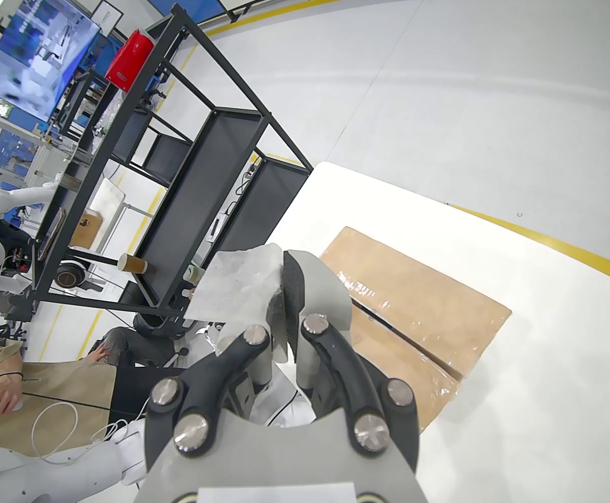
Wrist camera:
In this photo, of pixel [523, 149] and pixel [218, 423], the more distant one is pixel [523, 149].
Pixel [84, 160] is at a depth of 56.9 centimeters.
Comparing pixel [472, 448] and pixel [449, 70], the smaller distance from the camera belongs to pixel [472, 448].
